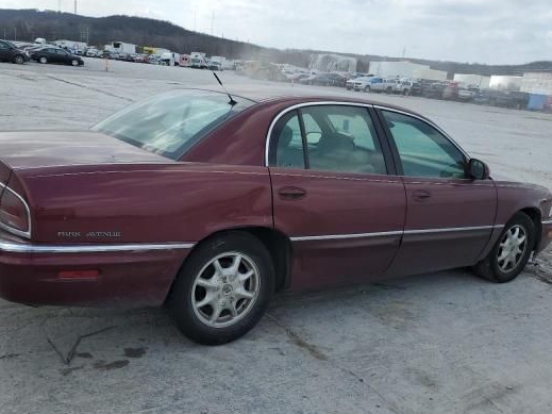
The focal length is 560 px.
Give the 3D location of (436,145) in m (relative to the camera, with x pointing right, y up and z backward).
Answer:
(1.29, 0.50, -4.63)

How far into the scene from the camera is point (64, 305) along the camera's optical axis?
2858mm

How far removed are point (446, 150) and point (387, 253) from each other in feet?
3.69

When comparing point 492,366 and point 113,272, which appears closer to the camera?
point 113,272

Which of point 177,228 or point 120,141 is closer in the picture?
point 177,228

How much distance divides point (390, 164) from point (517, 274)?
2061 mm

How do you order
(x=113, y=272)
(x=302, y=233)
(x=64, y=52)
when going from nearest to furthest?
(x=113, y=272) < (x=302, y=233) < (x=64, y=52)

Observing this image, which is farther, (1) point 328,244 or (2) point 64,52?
(2) point 64,52

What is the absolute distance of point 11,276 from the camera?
269 centimetres

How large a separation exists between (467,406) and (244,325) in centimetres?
136

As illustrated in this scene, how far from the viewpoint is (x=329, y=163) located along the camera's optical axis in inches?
152

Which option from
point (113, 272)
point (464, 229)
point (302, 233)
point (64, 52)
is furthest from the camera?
point (64, 52)

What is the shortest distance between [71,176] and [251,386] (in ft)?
4.85

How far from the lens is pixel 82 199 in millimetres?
2757

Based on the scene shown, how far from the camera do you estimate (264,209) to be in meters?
3.37

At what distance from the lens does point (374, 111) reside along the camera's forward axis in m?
4.27

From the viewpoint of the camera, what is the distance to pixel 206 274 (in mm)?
3307

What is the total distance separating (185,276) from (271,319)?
0.98 meters

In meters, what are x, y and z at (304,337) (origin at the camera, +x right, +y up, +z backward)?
(0.19, -0.86, -3.71)

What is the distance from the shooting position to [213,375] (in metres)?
3.14

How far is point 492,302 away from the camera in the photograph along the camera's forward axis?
472 centimetres

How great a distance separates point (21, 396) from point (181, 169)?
1.42 meters

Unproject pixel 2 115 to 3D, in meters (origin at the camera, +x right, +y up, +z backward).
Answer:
(-6.30, 2.11, -12.79)
